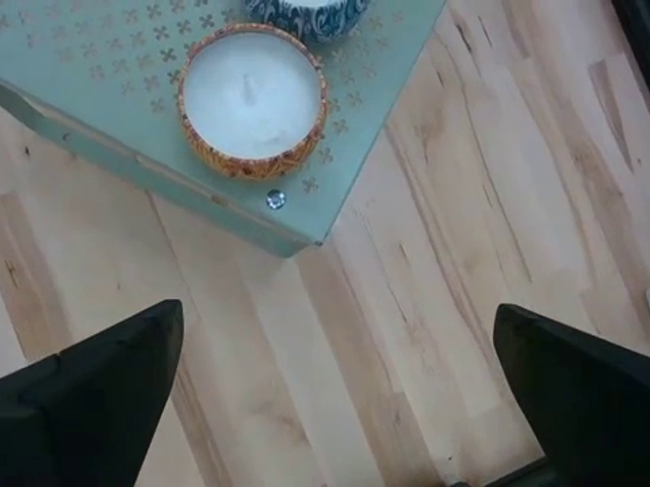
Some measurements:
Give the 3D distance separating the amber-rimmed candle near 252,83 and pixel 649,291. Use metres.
0.397 meters.

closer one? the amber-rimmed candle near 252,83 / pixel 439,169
The amber-rimmed candle near 252,83.

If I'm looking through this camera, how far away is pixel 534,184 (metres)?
0.391 meters.

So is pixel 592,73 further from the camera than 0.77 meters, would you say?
No.

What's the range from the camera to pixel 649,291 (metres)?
0.397 meters.

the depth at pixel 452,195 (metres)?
0.380 meters.

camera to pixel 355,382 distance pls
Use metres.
0.356 meters.

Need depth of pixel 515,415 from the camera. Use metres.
0.373 meters.

